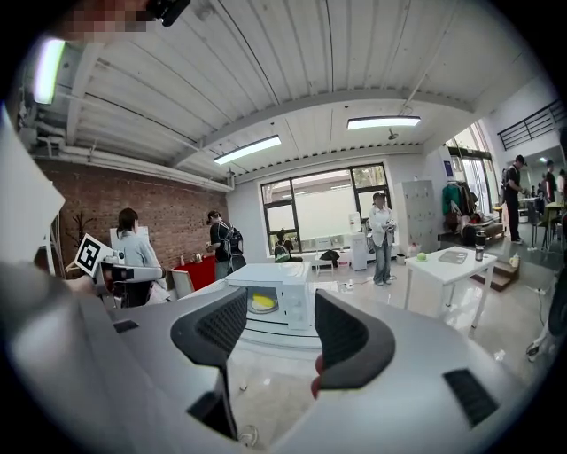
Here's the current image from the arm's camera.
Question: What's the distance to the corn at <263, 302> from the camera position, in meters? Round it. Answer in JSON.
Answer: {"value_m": 0.71}

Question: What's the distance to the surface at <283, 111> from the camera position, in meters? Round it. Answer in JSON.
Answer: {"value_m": 1.45}

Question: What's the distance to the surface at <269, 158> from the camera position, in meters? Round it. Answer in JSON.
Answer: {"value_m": 3.13}

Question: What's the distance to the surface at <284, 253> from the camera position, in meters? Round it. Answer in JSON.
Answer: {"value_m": 3.01}

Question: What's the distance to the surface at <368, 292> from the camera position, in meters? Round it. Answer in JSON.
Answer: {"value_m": 1.84}

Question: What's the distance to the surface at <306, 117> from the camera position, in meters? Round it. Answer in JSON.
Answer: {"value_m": 1.80}

